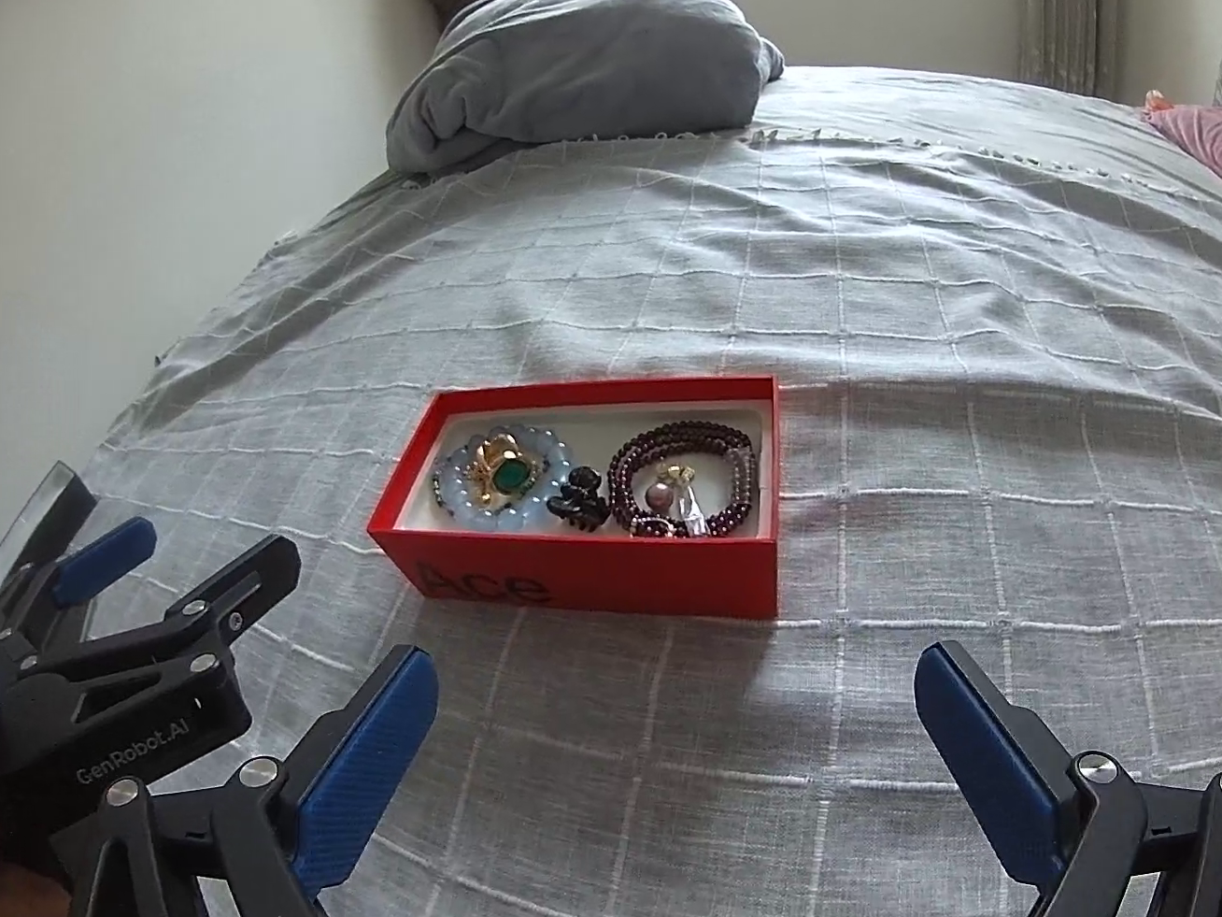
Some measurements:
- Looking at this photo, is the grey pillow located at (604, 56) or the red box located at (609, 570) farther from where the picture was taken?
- The grey pillow
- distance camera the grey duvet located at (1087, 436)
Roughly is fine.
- 11 inches
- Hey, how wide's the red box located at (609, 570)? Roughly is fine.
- 4 inches
